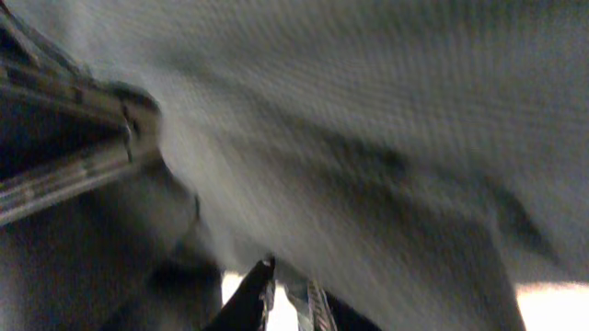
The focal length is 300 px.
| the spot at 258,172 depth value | 0.11 meters |
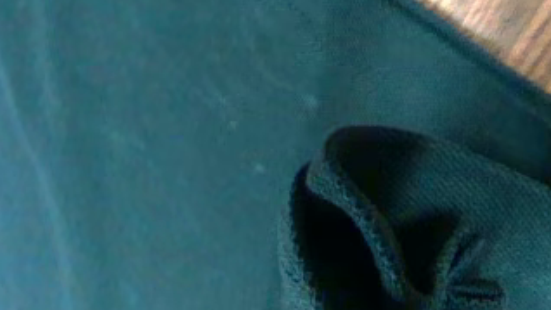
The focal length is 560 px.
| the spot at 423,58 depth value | 0.13 meters |
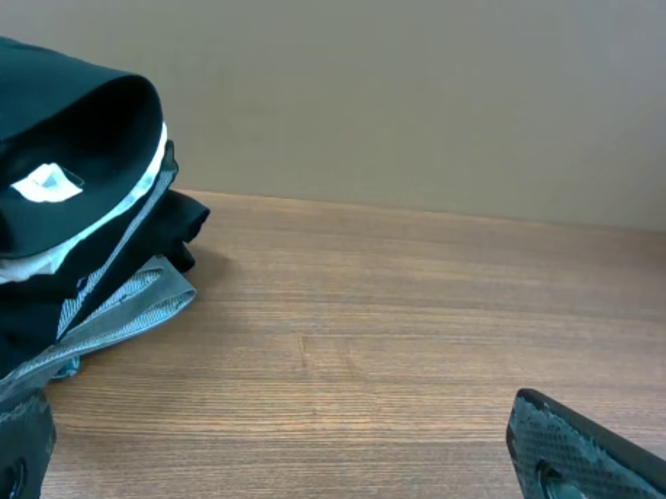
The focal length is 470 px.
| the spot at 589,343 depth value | 0.47 meters |
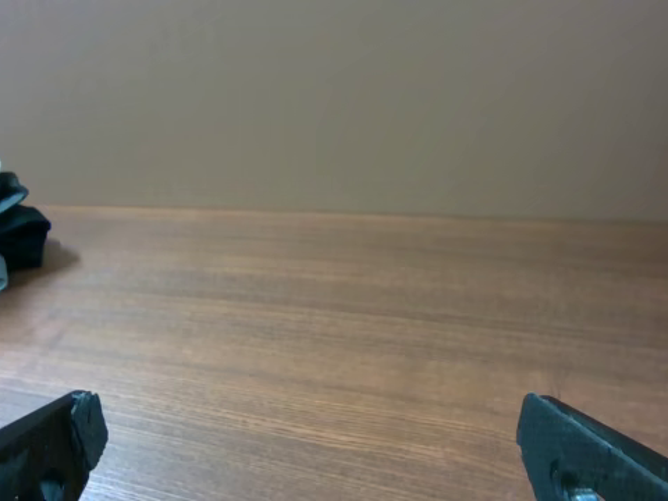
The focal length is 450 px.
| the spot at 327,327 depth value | 0.42 meters |
